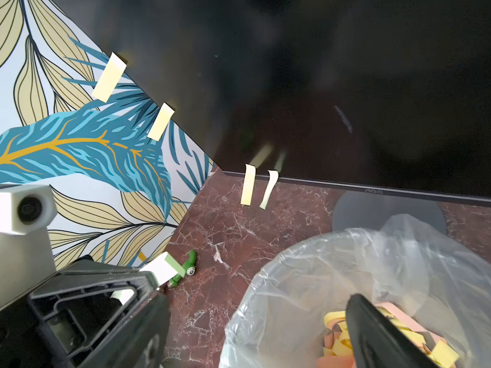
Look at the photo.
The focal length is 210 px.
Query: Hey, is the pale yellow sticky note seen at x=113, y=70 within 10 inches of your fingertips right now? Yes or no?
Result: No
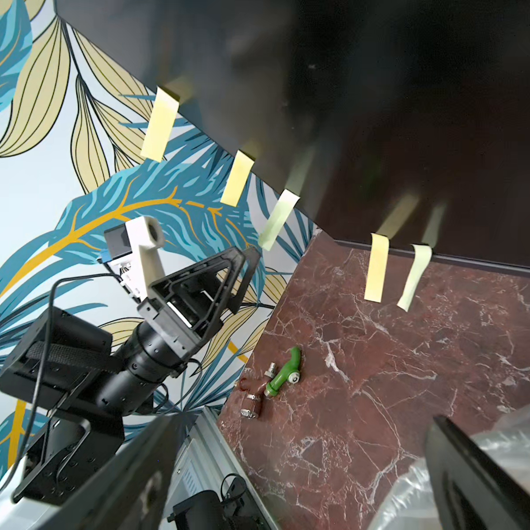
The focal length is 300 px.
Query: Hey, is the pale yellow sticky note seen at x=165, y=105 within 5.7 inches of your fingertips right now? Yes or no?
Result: No
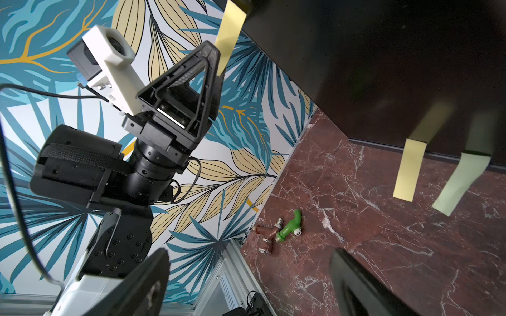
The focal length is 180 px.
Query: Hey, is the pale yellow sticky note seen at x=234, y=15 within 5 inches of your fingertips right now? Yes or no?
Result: No
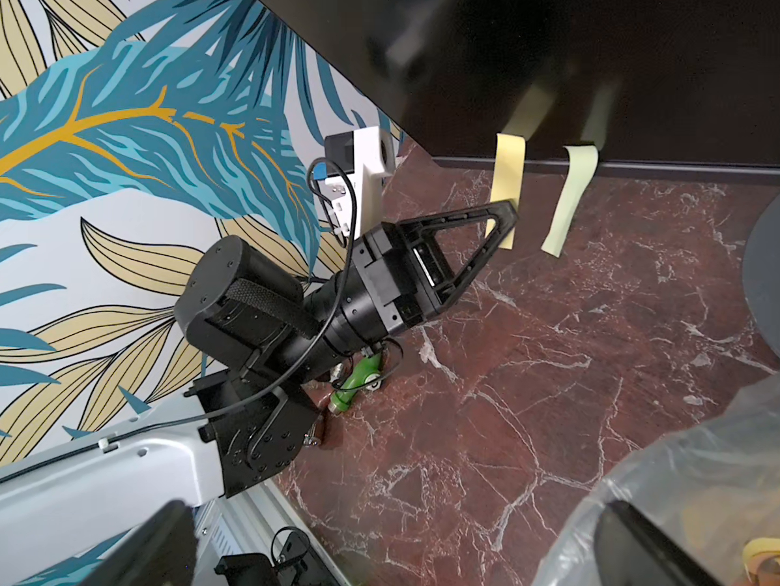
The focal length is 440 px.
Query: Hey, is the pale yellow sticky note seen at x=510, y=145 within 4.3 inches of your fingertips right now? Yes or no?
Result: No
